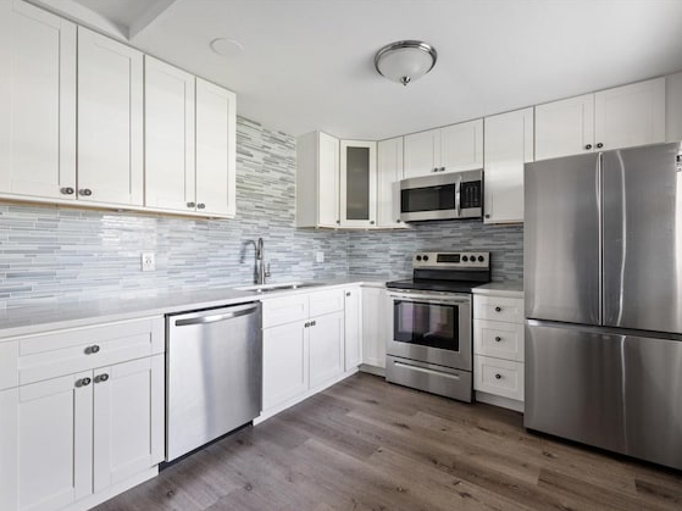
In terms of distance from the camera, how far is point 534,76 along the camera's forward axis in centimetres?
220

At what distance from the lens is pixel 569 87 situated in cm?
233

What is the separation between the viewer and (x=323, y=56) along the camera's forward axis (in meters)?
2.03

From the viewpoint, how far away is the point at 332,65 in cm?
213

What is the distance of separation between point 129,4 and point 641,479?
11.8 feet

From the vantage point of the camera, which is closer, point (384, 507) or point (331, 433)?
point (384, 507)

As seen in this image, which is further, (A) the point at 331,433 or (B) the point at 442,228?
(B) the point at 442,228

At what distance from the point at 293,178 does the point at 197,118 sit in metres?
1.26

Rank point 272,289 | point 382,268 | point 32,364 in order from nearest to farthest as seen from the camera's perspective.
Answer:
point 32,364 < point 272,289 < point 382,268

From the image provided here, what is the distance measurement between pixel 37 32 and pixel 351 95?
1761 mm

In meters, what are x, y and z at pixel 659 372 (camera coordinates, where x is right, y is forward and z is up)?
(1.75, 1.81, -0.64)

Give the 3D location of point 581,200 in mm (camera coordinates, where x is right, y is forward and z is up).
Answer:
(1468, 2023, 335)

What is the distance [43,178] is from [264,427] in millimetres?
1908

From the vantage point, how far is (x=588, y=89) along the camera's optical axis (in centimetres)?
236

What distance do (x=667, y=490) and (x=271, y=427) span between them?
223cm

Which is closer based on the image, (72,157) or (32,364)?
(32,364)

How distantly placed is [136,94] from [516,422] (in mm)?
3233

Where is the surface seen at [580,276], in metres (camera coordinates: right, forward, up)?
(1.46, 2.02, -0.13)

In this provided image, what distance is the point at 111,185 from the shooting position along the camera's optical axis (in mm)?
1916

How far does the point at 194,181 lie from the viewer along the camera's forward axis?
2.30 metres

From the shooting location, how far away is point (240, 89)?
2477 millimetres

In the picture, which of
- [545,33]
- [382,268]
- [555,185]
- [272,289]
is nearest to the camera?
[545,33]

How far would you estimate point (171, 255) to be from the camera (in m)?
2.48
